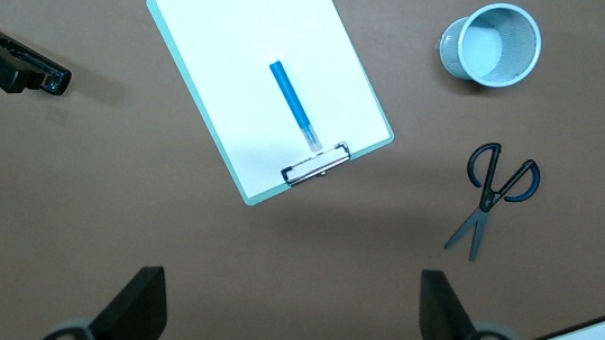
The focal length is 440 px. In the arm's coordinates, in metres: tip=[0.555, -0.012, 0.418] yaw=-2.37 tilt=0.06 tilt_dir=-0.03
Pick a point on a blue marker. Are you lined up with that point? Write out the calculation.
Blue marker: at (276, 67)
Going straight down, the gripper lands at: (327, 144)
Gap right in the image ~ -0.064 m
Gap up in the image ~ 0.102 m
Image right, in the arm's axes = (cos(yaw), sin(yaw)) = (cos(-2.37), sin(-2.37)) = (-0.717, -0.697)
Image up, in the arm's axes = (-sin(yaw), cos(yaw)) = (0.697, -0.717)
Move = gap right * image right + gap up * image up = -0.064 * (-0.717, -0.697) + 0.102 * (0.697, -0.717) = (0.117, -0.029) m
Target = tip + move = (0.555, -0.012) + (0.117, -0.029) = (0.672, -0.041) m
Length of the move = sqrt(0.117**2 + (-0.029)**2) = 0.121 m
Lined up (within 0.02 m)? 0.121 >= 0.02, so no
